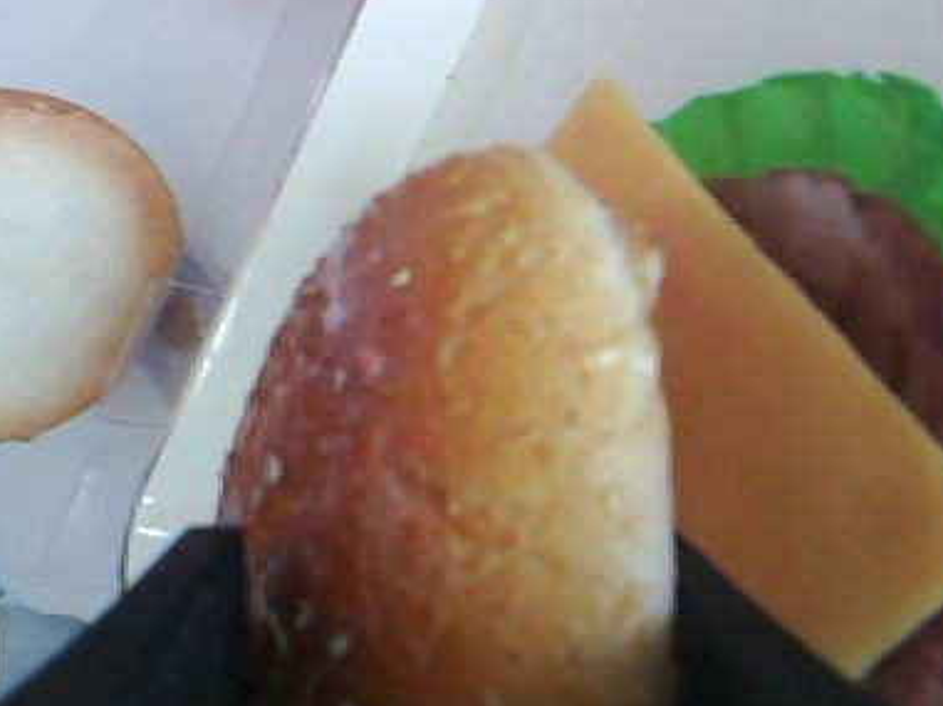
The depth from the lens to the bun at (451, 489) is four inches.
